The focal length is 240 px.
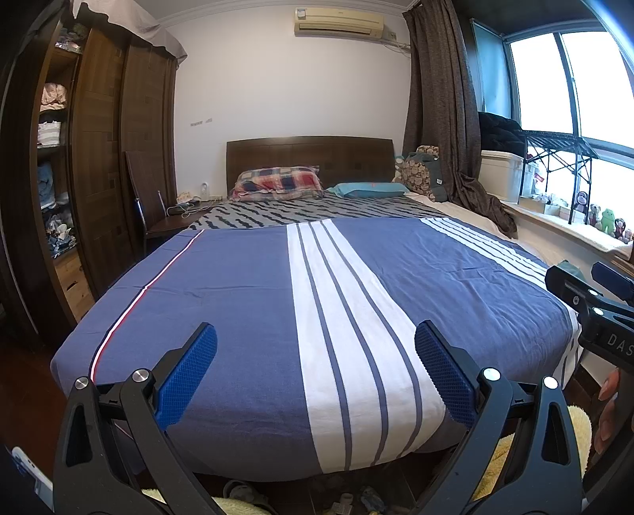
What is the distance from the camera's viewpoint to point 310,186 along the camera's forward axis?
1.67 meters

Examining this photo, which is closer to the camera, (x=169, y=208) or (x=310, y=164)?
(x=169, y=208)

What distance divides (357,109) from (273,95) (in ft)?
2.48

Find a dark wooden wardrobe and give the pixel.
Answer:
(99,178)

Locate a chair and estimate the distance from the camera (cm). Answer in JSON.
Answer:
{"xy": [155, 214], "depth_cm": 151.1}

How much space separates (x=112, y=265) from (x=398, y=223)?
1.69 m

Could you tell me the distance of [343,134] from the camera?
198.3cm

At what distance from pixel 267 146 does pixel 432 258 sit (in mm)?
1720

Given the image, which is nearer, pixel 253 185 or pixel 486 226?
pixel 486 226

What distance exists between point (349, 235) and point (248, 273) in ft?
1.39

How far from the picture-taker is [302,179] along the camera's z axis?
1.67m

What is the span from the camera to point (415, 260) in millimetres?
659

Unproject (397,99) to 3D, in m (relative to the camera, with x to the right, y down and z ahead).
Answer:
(0.749, -1.470, 1.880)

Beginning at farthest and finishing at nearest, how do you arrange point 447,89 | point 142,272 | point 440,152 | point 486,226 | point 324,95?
point 324,95
point 440,152
point 447,89
point 486,226
point 142,272

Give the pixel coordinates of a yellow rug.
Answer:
(503,456)

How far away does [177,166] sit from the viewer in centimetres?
190.7

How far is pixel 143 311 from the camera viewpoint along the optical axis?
0.42m

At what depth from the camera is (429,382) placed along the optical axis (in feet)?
0.95

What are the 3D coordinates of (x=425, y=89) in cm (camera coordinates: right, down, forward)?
(93.2, -143.2, 160.4)

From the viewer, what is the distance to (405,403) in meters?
0.28
